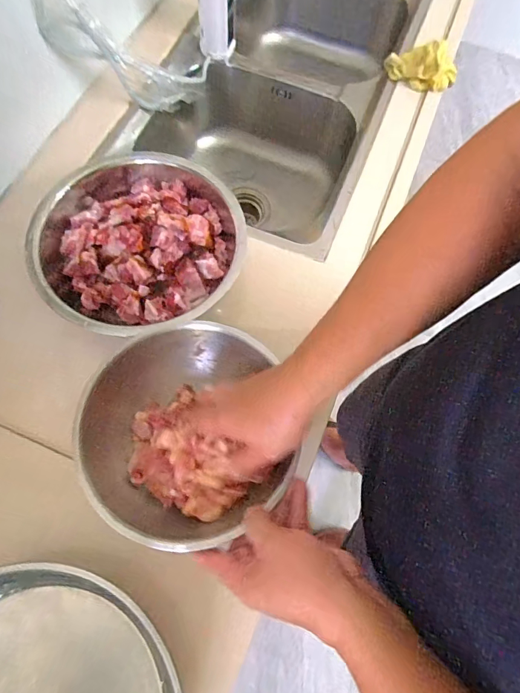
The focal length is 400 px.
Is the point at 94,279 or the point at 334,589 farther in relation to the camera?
the point at 94,279

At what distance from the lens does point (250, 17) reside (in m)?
0.909

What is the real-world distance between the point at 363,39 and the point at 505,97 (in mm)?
1493

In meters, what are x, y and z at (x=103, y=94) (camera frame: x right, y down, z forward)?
(-0.252, -0.405, 0.650)

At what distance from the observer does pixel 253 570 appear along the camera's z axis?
32.1cm

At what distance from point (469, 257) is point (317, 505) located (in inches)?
40.90

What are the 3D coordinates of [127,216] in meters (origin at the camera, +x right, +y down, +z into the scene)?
(-0.170, -0.167, 0.519)

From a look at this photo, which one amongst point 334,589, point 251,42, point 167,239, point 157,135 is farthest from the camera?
point 251,42

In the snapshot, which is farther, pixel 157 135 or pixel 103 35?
pixel 157 135

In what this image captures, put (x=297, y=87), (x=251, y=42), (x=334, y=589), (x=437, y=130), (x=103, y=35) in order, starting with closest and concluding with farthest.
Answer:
(x=334, y=589)
(x=103, y=35)
(x=297, y=87)
(x=251, y=42)
(x=437, y=130)

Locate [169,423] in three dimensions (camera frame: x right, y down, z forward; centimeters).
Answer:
(-10.1, 8.6, 45.1)

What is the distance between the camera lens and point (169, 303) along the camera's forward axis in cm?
49.9

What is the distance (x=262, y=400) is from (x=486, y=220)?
8.65 inches

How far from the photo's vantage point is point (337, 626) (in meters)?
0.281

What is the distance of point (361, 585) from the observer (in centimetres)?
30.6

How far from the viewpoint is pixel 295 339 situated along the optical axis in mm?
535

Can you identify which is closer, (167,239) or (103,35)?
(167,239)

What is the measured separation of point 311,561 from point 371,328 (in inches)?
7.31

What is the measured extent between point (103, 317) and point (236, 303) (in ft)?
0.562

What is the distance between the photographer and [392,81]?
711 mm

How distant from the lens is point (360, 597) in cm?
29.4

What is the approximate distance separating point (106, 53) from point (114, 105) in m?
0.093

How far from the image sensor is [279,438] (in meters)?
0.352
